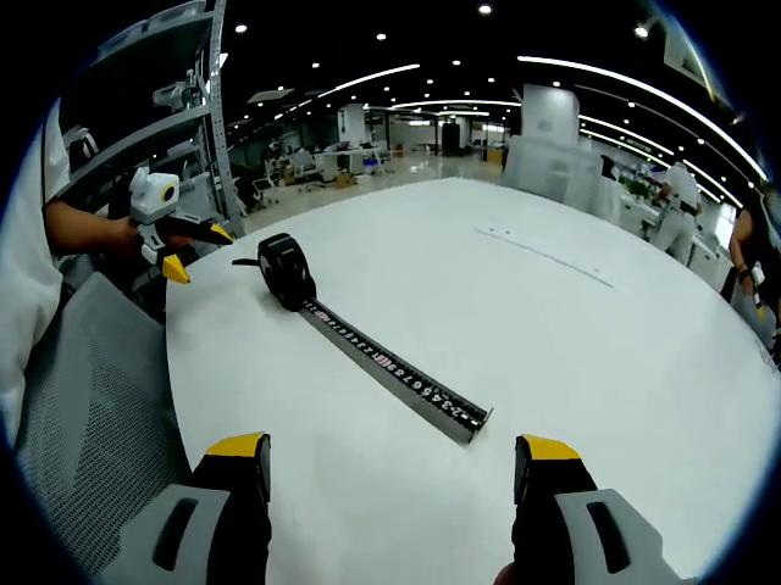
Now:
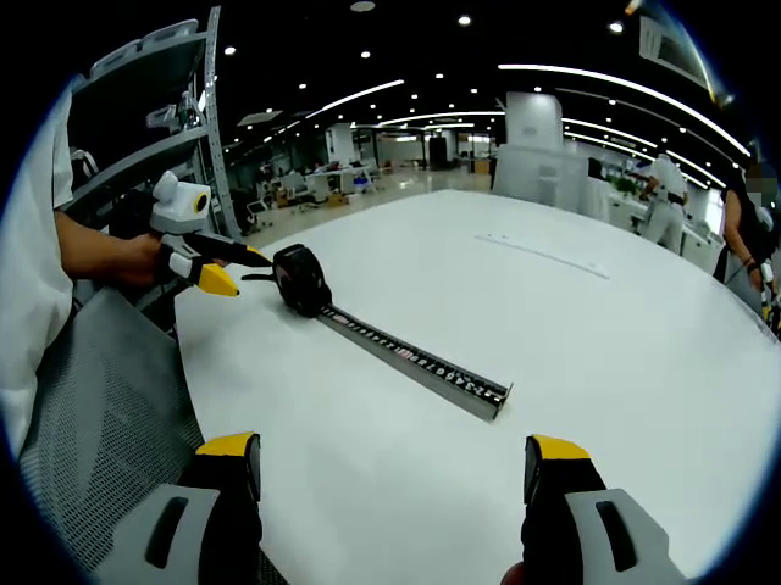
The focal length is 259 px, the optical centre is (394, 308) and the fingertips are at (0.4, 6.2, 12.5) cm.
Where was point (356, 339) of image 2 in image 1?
[335, 339]
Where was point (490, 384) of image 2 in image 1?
[469, 405]
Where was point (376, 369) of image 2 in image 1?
[353, 374]
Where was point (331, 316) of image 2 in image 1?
[313, 311]
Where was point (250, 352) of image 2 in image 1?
[233, 343]
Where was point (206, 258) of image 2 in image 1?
[170, 249]
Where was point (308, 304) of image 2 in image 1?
[290, 296]
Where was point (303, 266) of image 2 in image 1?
[285, 257]
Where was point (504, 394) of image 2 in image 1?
[483, 417]
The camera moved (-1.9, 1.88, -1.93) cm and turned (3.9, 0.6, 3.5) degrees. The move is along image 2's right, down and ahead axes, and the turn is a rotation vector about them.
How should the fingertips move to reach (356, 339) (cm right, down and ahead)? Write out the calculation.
In image 1: (335, 339)
Lens distortion: small
With the camera's turn undone = (335, 339) rotated by (-3.9, -0.6, -3.5) degrees = (334, 361)
Shift in x = 334 − 356 = -22 px
Pixels from centre = 334 − 394 = -60 px
Depth = (focal length × move right − pixels from centre × move ahead) ÷ shift = (259 × (-1.9) − (-60) × (-1.93)) ÷ (-22) = (-492.1 − 115.8) ÷ (-22) = -607.9 ÷ (-22) = 27.6 cm
Right of the camera = (x − centre x) × depth ÷ focal length = (356 − 394) × 27.6 ÷ 259 = -4.0 cm
Down from the camera = (y − centre y) × depth ÷ focal length = (339 − 308) × 27.6 ÷ 259 = 3.3 cm
Offset = (right, down, depth) − fingertips = (-4.0, 3.3, 27.6) − (0.4, 6.2, 12.5) = (-4.4, -2.9, 15.1) cm
Between the fingers? no
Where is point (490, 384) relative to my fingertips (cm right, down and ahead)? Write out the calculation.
In image 1: (469, 405)
Lens distortion: small
With the camera's turn undone = (469, 405) rotated by (-3.9, -0.6, -3.5) degrees = (475, 420)
Shift in y = 420 − 384 = 36 px
Pixels from centre = 420 − 308 = 112 px
Depth = (focal length × move down − pixels from centre × move ahead) ÷ shift = (259 × 1.88 − 112 × (-1.93)) ÷ 36 = (486.92 − (-216.16)) ÷ 36 = 703.08 ÷ 36 = 19.5 cm
Right of the camera ≈ 7.8 cm
Down from the camera ≈ 6.3 cm
Offset = (right, down, depth) − fingertips = (7.8, 6.3, 19.5) − (0.4, 6.2, 12.5) = (7.4, 0.1, 7.0) cm
Between the fingers? no
